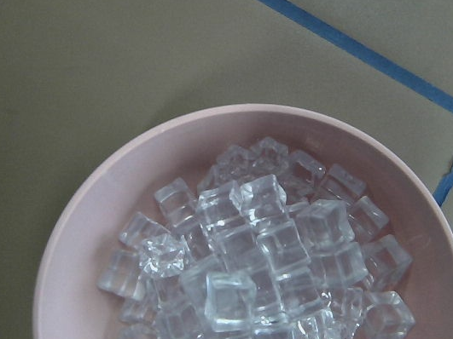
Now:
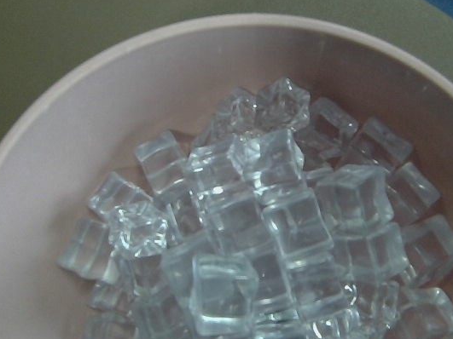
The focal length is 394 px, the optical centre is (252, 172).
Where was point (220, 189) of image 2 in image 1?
[222, 222]
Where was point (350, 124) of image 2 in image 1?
[320, 168]
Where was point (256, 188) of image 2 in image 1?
[251, 221]
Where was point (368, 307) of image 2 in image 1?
[339, 308]
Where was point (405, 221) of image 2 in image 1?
[363, 240]
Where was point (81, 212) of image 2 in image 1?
[114, 245]
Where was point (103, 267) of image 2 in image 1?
[133, 288]
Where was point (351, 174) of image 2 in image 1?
[321, 207]
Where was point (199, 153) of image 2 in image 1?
[205, 195]
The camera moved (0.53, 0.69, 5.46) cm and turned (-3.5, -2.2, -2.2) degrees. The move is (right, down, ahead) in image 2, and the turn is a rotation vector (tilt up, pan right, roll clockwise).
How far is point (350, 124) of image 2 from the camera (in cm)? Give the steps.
In image 1: (320, 168)
Lens distortion: small
Without the rotation = (320, 168) rotated by (3.5, 2.2, 2.2) degrees = (336, 147)
Shift in y = 147 - 124 = 23 px
Pixels from centre = 147 - 172 = -25 px
Depth = (focal length × move down - pixels from centre × move ahead) / shift = (394 × 0.69 - (-25) × 5.46) / 23 = (271.86 - (-136.5)) / 23 = 408.36 / 23 = 17.8 cm
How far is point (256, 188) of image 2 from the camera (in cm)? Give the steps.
In image 1: (251, 221)
Lens distortion: small
Without the rotation = (251, 221) rotated by (3.5, 2.2, 2.2) degrees = (265, 197)
Shift in x = 265 - 256 = 9 px, too small to triangulate
Estimated depth ≈ 16.6 cm
